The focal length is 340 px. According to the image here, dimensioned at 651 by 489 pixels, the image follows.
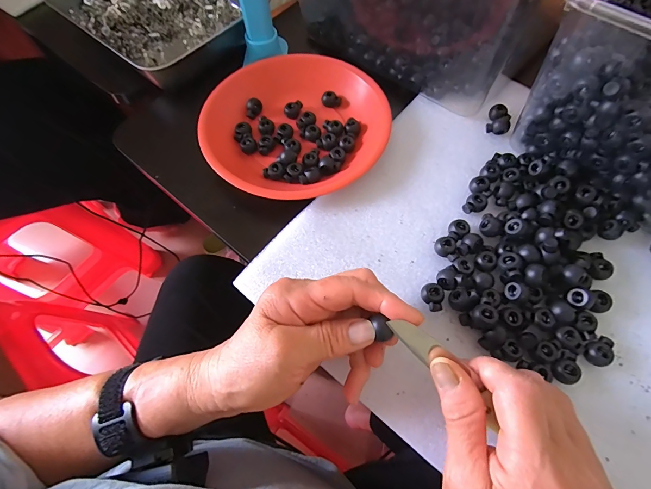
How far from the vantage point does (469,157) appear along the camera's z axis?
345 millimetres

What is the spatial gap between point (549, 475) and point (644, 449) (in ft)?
0.439

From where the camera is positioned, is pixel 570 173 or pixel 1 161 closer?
pixel 570 173

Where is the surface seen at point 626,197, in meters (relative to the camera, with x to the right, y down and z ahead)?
(0.262, -0.041, 0.296)

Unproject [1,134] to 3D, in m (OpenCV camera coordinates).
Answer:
(-0.593, -0.201, 0.606)

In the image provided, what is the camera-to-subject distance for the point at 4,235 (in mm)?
696

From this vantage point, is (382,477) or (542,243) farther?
(382,477)

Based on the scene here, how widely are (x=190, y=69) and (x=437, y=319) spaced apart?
0.378 meters

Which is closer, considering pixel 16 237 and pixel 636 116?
pixel 636 116

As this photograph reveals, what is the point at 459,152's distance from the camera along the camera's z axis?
1.143ft

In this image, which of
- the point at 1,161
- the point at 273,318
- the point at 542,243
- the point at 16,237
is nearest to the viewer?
the point at 273,318

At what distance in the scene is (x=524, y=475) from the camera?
0.543ft

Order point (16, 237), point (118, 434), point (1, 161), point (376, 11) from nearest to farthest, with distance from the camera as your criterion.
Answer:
point (118, 434) → point (376, 11) → point (1, 161) → point (16, 237)

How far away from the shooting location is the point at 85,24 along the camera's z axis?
438 mm

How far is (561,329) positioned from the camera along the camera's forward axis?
25.7 cm

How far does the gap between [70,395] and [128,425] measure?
0.063m

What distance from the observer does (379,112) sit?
355 mm

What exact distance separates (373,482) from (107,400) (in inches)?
14.05

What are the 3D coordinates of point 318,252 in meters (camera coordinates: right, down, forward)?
(-0.006, 0.007, 0.299)

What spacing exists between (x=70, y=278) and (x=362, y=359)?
94.4cm

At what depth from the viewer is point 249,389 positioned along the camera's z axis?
8.11 inches

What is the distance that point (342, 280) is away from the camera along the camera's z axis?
0.724 feet

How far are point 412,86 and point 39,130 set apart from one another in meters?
0.716
